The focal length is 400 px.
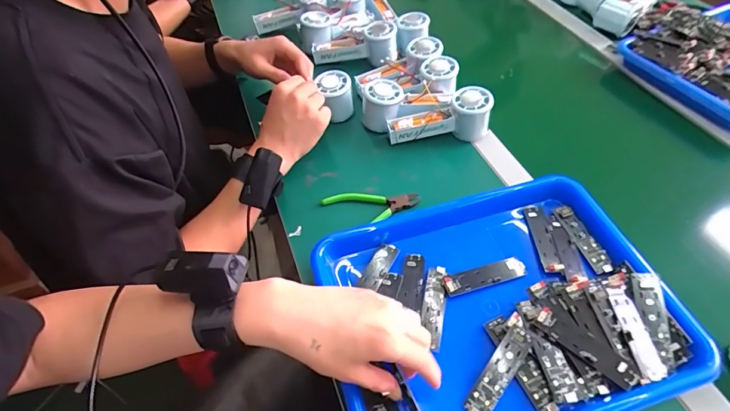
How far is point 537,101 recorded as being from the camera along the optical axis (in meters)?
1.76

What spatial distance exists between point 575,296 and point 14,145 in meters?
0.53

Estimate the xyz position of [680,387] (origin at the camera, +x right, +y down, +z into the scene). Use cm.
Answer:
(27.2, 15.7, 34.7)

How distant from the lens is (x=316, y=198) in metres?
0.54

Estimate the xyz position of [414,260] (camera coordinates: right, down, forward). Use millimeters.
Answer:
(56, 62, 454)

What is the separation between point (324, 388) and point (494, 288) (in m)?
0.23

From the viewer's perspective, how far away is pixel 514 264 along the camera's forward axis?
1.468 ft

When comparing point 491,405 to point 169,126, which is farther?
point 169,126

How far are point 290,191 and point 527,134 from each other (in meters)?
1.67

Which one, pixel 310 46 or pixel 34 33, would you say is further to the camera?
pixel 310 46

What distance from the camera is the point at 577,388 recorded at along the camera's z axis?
0.35 meters

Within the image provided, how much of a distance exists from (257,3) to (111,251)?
2.852ft

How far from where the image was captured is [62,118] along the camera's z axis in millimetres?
329

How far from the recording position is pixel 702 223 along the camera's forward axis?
1.23 metres

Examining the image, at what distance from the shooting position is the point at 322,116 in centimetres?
54.1

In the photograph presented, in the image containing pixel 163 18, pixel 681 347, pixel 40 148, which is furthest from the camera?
pixel 163 18

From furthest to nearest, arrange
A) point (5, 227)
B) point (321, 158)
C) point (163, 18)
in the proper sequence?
point (163, 18) → point (321, 158) → point (5, 227)

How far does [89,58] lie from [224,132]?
54.0cm

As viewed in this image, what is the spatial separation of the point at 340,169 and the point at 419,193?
0.410 feet

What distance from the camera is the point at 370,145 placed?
2.006ft

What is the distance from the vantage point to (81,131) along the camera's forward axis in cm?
34.1

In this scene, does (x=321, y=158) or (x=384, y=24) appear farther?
(x=384, y=24)

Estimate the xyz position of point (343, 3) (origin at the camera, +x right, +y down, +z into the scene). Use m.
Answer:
(-0.041, -0.388, 0.774)
